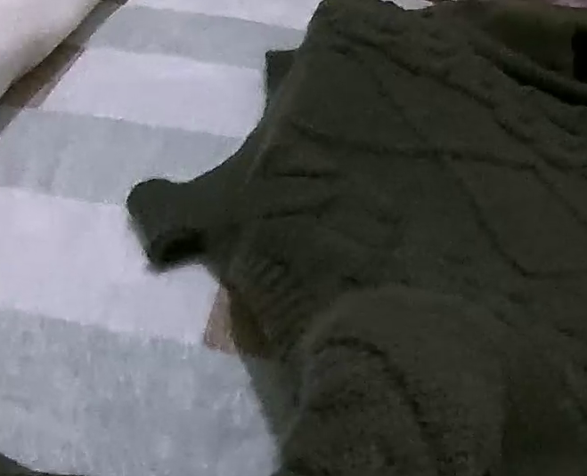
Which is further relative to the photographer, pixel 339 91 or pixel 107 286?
pixel 339 91

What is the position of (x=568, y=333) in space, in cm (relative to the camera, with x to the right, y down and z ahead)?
(11.6, 3.9, 26.5)

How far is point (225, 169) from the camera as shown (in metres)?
0.320

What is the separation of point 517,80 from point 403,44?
78 millimetres

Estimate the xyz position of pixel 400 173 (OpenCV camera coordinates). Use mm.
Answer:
(51, -31, 320)

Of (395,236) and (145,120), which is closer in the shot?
(395,236)

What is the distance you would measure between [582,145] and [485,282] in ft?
0.437

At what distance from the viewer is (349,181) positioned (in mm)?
312

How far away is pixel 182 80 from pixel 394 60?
123 mm

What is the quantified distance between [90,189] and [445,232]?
0.169m

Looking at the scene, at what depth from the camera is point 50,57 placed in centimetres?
38.7

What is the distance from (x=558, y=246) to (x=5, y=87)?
298mm

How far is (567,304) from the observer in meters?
0.276

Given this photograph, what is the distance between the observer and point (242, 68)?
400 mm

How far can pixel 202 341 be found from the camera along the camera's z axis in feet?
0.856

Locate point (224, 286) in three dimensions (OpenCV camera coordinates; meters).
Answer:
(-0.029, 0.020, 0.281)

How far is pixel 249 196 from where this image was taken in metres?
0.298

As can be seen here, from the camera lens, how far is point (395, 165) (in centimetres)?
32.5

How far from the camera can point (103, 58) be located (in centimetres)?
39.2

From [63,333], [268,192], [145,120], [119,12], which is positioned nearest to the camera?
[63,333]

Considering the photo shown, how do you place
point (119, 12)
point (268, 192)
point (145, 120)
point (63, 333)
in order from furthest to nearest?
1. point (119, 12)
2. point (145, 120)
3. point (268, 192)
4. point (63, 333)

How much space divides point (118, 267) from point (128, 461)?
89mm
